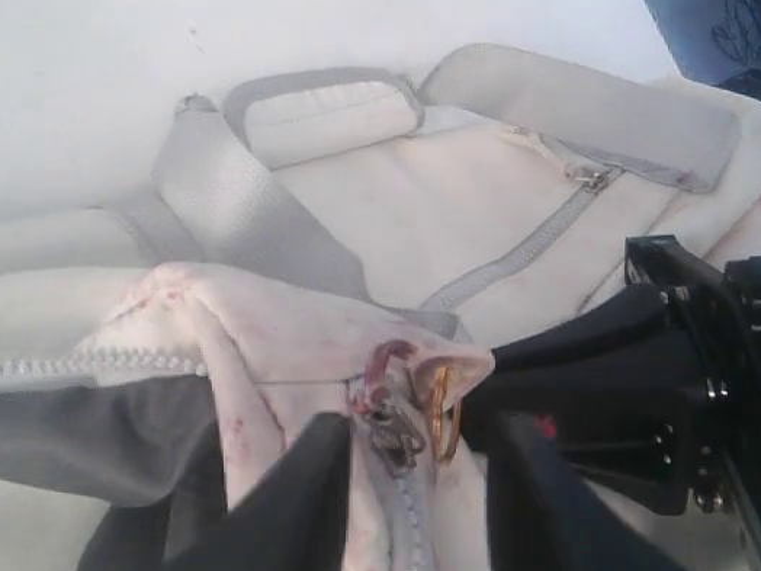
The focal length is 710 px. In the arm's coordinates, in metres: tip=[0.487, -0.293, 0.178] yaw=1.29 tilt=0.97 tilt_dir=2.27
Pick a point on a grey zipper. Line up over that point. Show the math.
Grey zipper: at (482, 276)
Spot straight below the gripper: (117, 506)
Error right in the image ≈ 0.114 m
Error up in the image ≈ 0.091 m
Image right, in the arm's axes = (cos(yaw), sin(yaw)) = (cos(1.29), sin(1.29)) = (0.277, 0.961)
Image up, in the arm's axes = (-sin(yaw), cos(yaw)) = (-0.961, 0.277)
Move = error right · image right + error up · image up = 0.114 · (0.277, 0.961) + 0.091 · (-0.961, 0.277) = (-0.056, 0.135) m
New position = tip + move = (0.487, -0.293) + (-0.056, 0.135) = (0.431, -0.158) m
Length of the move = √((-0.056)² + 0.135²) = 0.146 m
Lined up before moving (within 0.02 m)? 0.146 ≥ 0.02, so no
